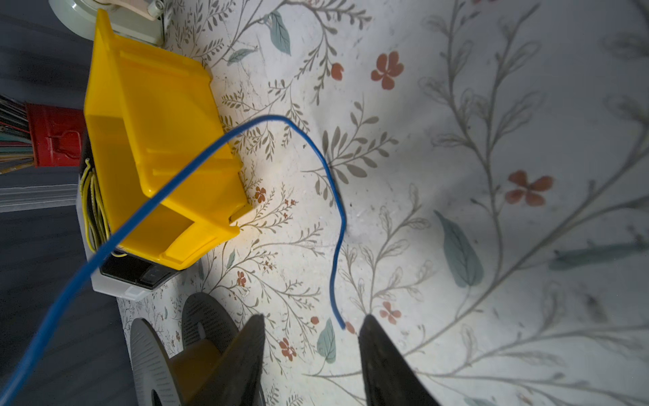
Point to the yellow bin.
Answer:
(158, 105)

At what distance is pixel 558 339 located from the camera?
0.290 feet

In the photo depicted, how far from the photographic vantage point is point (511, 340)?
9.8cm

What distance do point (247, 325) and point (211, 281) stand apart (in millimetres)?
216

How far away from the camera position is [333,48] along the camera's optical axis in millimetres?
136

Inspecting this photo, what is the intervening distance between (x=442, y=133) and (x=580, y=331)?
87mm

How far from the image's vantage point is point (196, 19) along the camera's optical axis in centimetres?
22.8

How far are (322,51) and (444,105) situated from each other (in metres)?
0.080

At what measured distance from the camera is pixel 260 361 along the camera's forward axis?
0.257 feet

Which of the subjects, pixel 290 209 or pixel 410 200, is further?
pixel 290 209

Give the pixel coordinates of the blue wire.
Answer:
[341,217]

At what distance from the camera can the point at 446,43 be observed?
10.1 cm

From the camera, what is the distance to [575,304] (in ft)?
0.277

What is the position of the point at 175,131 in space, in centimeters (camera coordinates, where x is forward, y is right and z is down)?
(17.2, -10.3, -4.7)

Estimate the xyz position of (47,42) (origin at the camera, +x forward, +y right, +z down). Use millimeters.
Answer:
(362, -424, -233)

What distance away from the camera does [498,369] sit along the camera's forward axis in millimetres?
102

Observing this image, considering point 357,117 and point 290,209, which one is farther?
point 290,209

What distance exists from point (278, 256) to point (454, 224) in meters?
0.131

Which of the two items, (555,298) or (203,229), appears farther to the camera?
(203,229)
